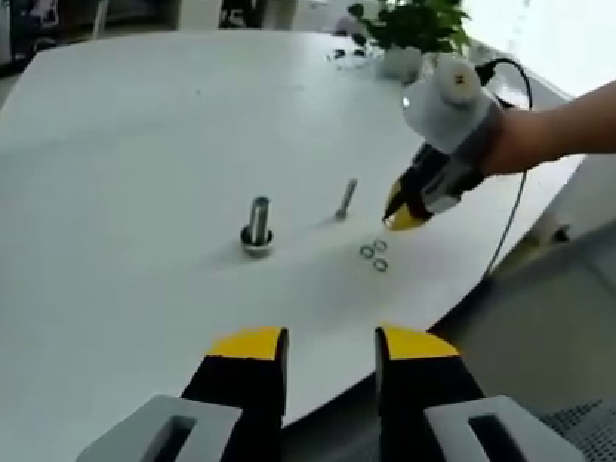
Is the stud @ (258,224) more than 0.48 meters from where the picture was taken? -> no
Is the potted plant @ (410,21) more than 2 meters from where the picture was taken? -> no
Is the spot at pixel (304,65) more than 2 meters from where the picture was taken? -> no
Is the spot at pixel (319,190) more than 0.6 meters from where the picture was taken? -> no
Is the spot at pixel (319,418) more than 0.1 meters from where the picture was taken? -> yes
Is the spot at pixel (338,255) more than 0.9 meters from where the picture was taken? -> no
